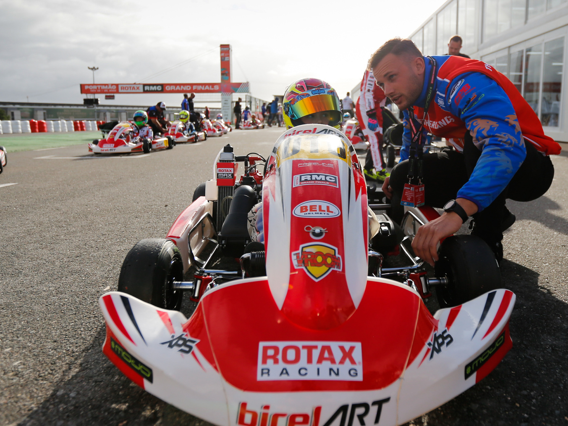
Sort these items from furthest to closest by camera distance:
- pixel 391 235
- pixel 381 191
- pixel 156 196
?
1. pixel 156 196
2. pixel 381 191
3. pixel 391 235

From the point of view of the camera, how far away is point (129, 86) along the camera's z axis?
56.3m

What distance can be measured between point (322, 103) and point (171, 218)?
6.65ft

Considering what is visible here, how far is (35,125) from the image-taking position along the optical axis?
2286 centimetres

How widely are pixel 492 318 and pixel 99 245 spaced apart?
2.61m

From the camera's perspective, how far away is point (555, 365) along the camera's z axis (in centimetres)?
171

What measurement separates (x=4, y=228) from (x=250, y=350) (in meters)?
3.24

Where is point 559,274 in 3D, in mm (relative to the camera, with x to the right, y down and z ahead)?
(1551, 346, 2685)

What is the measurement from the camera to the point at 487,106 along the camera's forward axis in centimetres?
209

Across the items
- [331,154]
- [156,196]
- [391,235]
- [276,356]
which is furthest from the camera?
[156,196]

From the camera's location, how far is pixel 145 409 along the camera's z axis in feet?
4.61

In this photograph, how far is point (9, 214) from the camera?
163 inches

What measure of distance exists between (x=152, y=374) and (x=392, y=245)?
1.41 meters

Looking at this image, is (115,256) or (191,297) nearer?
(191,297)

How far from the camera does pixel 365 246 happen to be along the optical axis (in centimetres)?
160

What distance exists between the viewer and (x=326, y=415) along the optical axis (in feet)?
3.71

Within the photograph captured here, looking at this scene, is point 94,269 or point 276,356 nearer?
point 276,356

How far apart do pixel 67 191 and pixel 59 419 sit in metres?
4.66

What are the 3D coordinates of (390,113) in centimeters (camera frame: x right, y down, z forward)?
(182, -171, 794)

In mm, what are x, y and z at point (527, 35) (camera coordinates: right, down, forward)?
(6850, -5024, 13253)

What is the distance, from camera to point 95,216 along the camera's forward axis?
4.11 metres

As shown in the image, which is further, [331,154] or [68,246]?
[68,246]

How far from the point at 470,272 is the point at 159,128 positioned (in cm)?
1436
